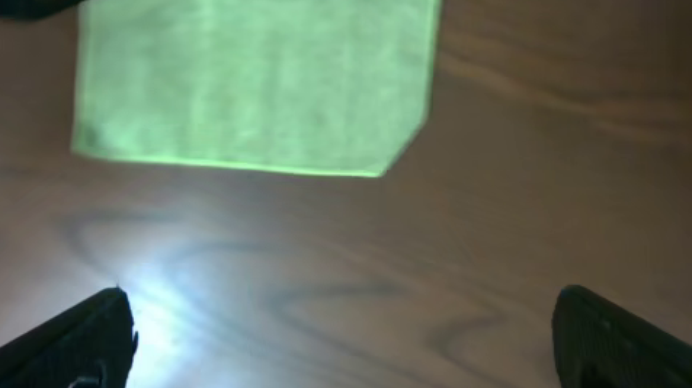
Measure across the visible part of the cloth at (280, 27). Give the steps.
Physical size ~ 31.4 cm
Edges: (83, 13), (434, 38)
Apparent size = sqrt((434 - 83)**2 + (38 - 13)**2) = 352 px
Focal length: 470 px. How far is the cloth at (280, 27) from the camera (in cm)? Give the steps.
Distance from the camera = focal length * physical size / apparent size = 470 * 31.4 / 352 = 41.9 cm
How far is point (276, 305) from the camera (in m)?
0.40
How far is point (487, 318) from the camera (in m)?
0.39
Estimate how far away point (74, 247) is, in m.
0.41
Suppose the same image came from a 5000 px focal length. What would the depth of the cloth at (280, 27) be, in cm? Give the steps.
Distance from the camera = focal length * physical size / apparent size = 5000 * 31.4 / 352 = 446.0 cm
